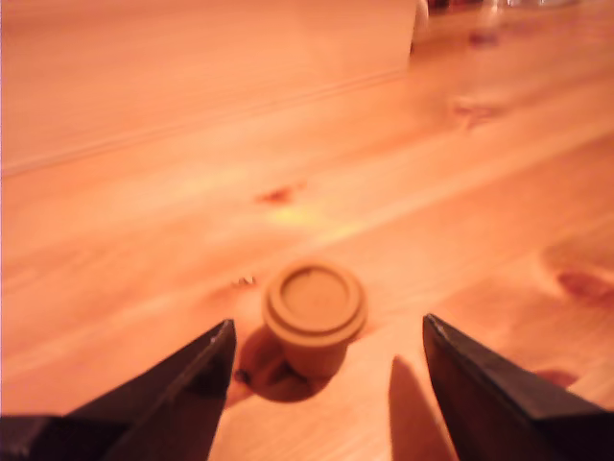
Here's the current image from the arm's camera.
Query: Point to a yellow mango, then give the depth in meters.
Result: not in this picture
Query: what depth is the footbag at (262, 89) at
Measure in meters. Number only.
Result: footbag not found
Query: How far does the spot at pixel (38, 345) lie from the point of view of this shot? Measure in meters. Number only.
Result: 0.146
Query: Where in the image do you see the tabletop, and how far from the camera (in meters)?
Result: (192, 191), 0.209 metres
